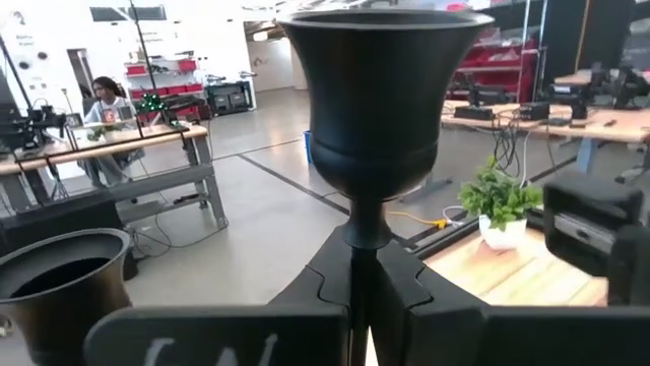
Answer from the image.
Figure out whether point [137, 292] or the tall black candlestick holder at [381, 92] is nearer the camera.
tall black candlestick holder at [381, 92]

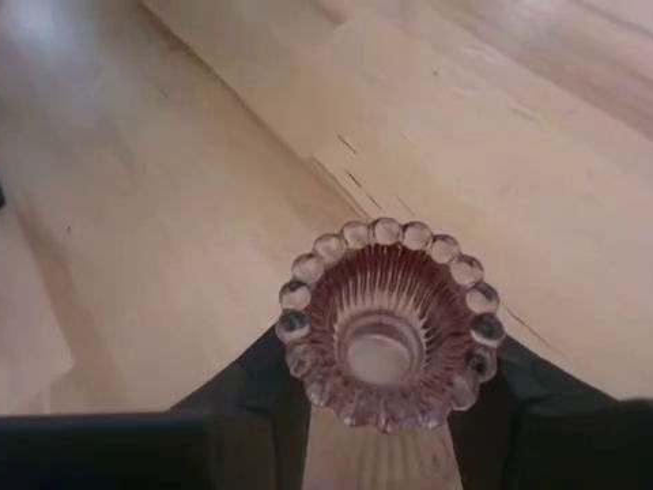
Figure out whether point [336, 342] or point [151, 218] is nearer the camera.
point [336, 342]

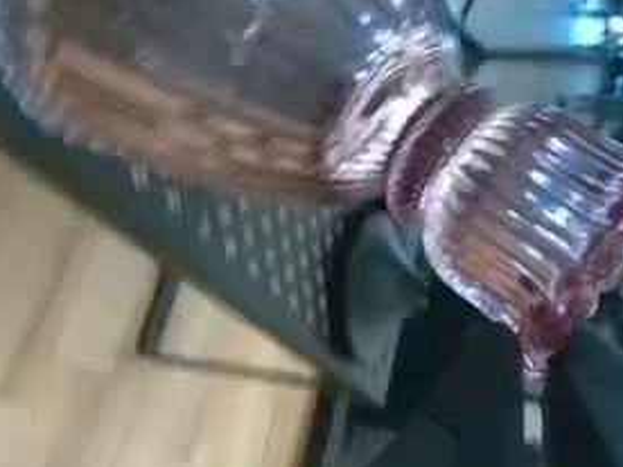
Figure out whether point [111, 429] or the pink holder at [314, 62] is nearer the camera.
pink holder at [314, 62]

